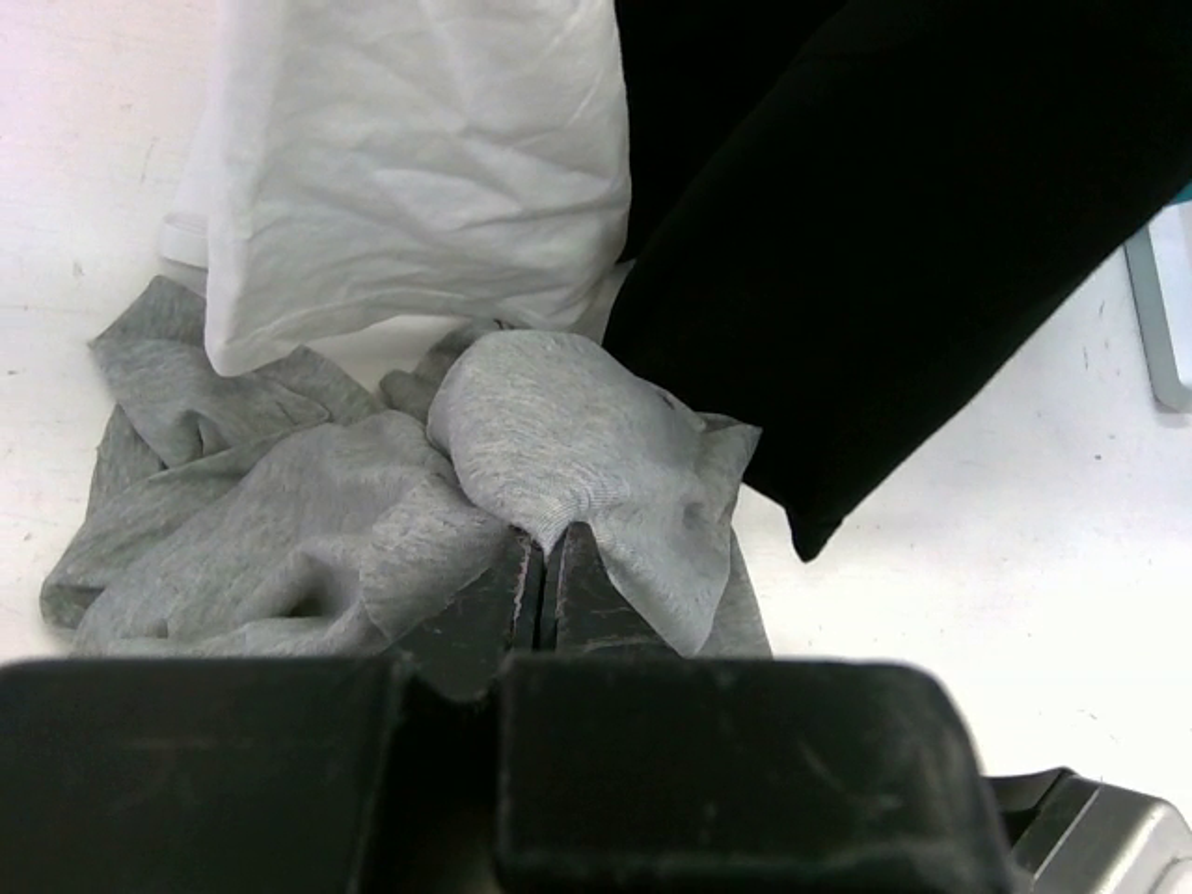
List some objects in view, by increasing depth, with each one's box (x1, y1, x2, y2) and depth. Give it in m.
- black cloth: [605, 0, 1192, 559]; 0.196 m
- white cloth: [160, 0, 630, 374]; 0.213 m

